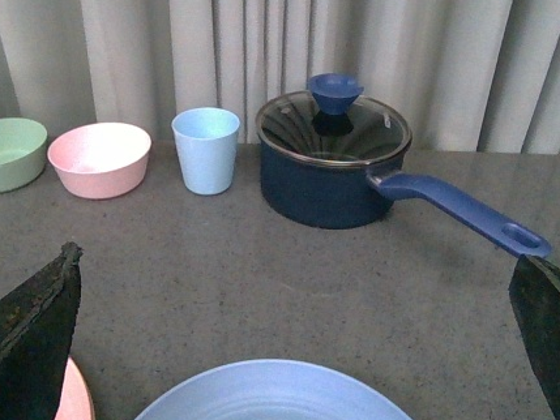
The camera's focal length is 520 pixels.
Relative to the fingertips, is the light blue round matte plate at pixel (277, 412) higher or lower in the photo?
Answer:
lower
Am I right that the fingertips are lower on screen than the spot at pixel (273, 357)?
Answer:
no
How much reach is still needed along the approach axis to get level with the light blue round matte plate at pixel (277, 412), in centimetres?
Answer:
14.5
